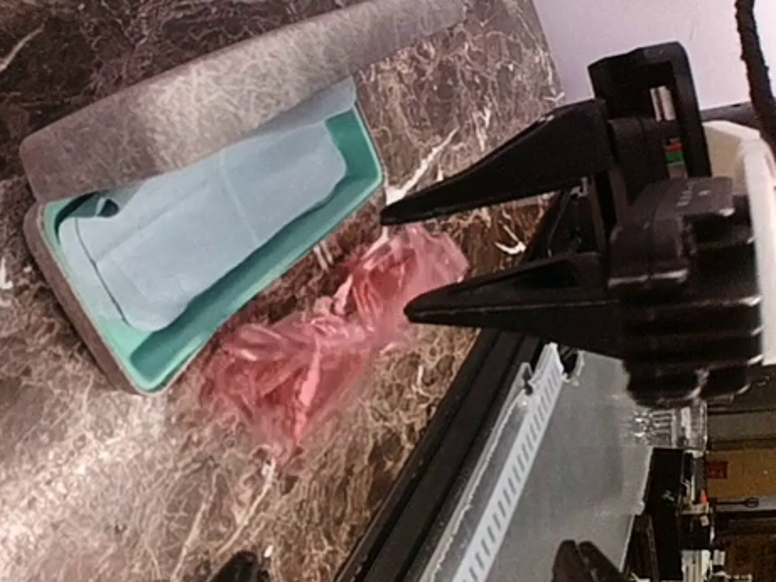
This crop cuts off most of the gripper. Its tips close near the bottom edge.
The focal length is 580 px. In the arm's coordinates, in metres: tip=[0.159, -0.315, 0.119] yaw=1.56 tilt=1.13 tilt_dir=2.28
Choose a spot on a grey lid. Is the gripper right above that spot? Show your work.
Grey lid: at (193, 110)
Where the gripper would land: (105, 495)
Error right in the image: about -0.033 m (measured parallel to the ground, though from here the point appears right of the landing spot)
Error up in the image: about 0.082 m
Image right, in the arm's axes = (cos(yaw), sin(yaw)) = (cos(1.56), sin(1.56)) = (0.011, 1.000)
Image up, in the arm's axes = (-sin(yaw), cos(yaw)) = (-1.000, 0.011)
Move = error right * image right + error up * image up = -0.033 * (0.011, 1.000) + 0.082 * (-1.000, 0.011) = (-0.082, -0.032) m
Target = tip + move = (0.159, -0.315) + (-0.082, -0.032) = (0.077, -0.347) m
Length of the move = sqrt((-0.082)^2 + (-0.032)^2) = 0.088 m
Lined up (within 0.02 m)? 0.088 >= 0.02, so no
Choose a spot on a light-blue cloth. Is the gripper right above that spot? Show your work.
Light-blue cloth: at (149, 245)
Where the gripper would land: (105, 495)
Error right in the image: about 0.010 m
Error up in the image: about 0.079 m
Image right, in the arm's axes = (cos(yaw), sin(yaw)) = (cos(1.56), sin(1.56)) = (0.011, 1.000)
Image up, in the arm's axes = (-sin(yaw), cos(yaw)) = (-1.000, 0.011)
Move = error right * image right + error up * image up = 0.010 * (0.011, 1.000) + 0.079 * (-1.000, 0.011) = (-0.079, 0.011) m
Target = tip + move = (0.159, -0.315) + (-0.079, 0.011) = (0.080, -0.304) m
Length of the move = sqrt((-0.079)^2 + 0.011^2) = 0.080 m
Lined up (within 0.02 m)? 0.080 >= 0.02, so no
